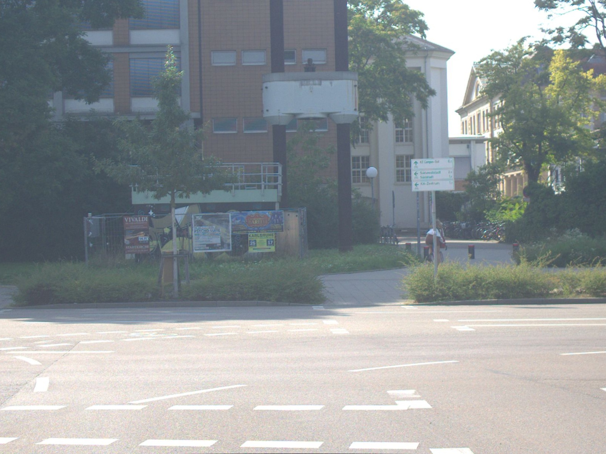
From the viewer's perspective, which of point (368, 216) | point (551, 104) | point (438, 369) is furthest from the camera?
point (551, 104)

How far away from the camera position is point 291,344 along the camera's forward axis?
18053 mm

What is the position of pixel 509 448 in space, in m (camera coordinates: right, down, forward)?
(1.35, 1.44, 8.50)

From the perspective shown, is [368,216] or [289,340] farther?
[368,216]

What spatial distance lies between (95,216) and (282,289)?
20.1 meters

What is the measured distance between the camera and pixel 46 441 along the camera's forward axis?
905cm

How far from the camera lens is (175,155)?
31183 mm

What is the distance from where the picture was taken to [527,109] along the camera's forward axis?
66675 millimetres

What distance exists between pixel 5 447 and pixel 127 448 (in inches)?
33.4

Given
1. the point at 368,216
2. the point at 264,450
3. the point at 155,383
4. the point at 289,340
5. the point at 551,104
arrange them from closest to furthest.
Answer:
the point at 264,450 < the point at 155,383 < the point at 289,340 < the point at 368,216 < the point at 551,104

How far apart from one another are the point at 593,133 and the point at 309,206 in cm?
2386

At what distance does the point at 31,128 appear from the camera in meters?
42.6

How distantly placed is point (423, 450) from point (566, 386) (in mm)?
3369

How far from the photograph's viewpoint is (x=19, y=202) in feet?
158

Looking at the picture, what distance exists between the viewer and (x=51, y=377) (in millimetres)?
13883

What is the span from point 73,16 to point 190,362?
102 ft

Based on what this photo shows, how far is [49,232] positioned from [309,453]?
42.4m

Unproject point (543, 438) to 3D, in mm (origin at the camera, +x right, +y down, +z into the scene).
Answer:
(1636, 1432, 8857)

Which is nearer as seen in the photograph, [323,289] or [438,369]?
[438,369]

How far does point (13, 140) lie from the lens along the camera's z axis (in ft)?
141

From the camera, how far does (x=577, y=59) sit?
68.5 m

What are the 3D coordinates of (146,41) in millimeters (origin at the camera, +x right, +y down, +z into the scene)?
(-8415, -9922, 69676)

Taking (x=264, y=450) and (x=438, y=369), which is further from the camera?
(x=438, y=369)
